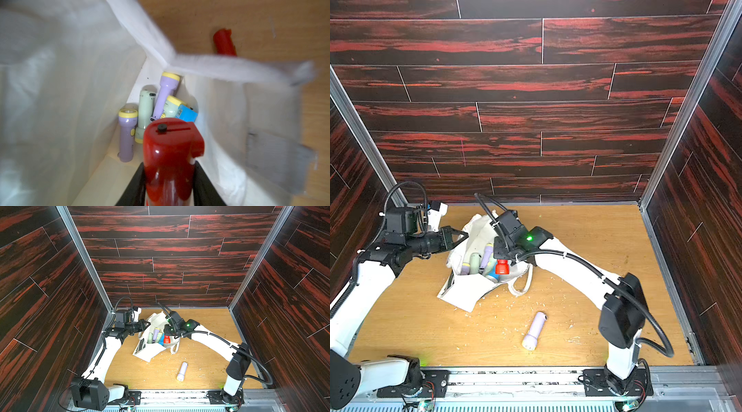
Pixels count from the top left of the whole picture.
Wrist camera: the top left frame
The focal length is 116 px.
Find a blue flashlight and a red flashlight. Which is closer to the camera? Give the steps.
Blue flashlight: at (186, 115), depth ~ 21.8 cm
Red flashlight: at (170, 151), depth ~ 6.6 cm
Compare the depths: 6.6 < 21.8
Closer to the camera: red flashlight
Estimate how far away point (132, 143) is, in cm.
27.7
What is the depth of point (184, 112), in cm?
21.9
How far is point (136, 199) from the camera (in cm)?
6.9
